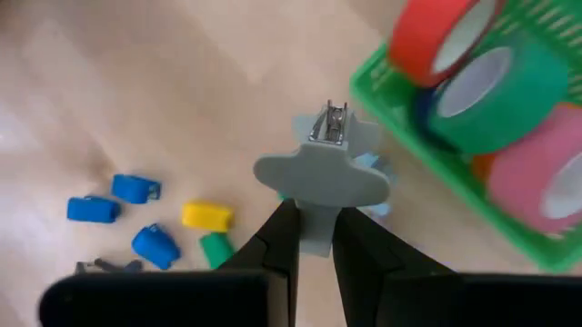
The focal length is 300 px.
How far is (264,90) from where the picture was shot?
236mm

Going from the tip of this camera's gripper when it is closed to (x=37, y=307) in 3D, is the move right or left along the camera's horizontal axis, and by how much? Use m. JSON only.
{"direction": "left", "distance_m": 0.040}

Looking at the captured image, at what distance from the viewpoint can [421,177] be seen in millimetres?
219

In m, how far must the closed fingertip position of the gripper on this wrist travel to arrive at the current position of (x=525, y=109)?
0.109

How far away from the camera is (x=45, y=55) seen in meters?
0.272

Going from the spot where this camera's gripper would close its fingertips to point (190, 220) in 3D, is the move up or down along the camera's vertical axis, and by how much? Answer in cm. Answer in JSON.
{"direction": "down", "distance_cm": 2.5}

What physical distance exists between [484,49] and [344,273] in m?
0.156

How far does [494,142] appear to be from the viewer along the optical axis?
0.147m

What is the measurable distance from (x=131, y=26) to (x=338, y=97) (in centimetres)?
19.0

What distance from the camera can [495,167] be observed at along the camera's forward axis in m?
0.154

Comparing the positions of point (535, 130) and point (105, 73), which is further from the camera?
point (105, 73)

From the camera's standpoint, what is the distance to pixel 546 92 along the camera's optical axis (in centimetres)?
13.2

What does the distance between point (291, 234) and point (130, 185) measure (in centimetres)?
20.8

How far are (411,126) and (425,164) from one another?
0.034m

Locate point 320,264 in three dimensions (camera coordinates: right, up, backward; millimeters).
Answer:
(25, -81, -236)

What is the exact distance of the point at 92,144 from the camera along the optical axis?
0.879 feet

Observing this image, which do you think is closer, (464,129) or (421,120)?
(464,129)

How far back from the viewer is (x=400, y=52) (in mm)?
155

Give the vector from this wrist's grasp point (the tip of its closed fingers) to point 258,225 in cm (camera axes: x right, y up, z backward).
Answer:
(-3.6, -3.3, -13.4)

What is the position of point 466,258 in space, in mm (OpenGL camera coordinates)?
(131, -70, -216)

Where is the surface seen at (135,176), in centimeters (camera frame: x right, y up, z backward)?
(-13.6, -1.1, -26.0)

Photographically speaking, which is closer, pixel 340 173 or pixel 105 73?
pixel 340 173

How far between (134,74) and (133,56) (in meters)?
0.016

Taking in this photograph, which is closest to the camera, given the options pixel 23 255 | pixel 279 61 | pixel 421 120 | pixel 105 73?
pixel 421 120

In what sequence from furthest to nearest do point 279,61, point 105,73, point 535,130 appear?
point 105,73 > point 279,61 > point 535,130

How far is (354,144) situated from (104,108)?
0.815 ft

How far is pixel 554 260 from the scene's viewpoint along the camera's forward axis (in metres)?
0.156
